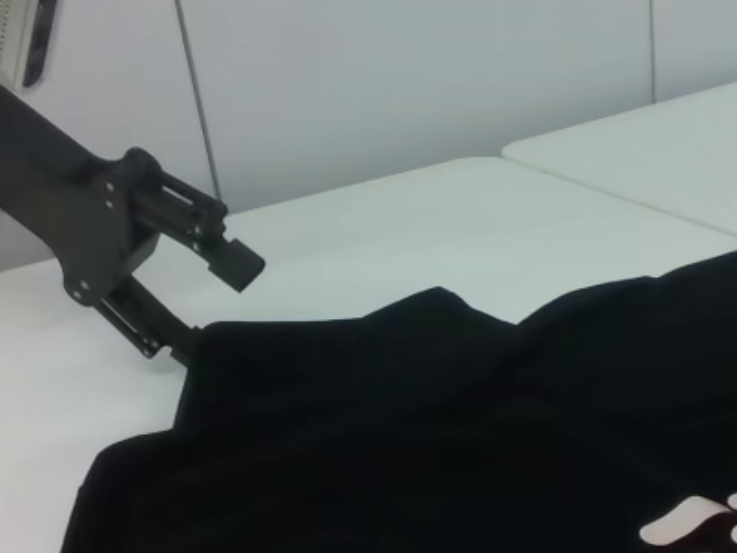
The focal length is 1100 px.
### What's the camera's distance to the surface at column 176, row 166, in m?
0.850 meters.

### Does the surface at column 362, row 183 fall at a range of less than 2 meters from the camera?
Yes.

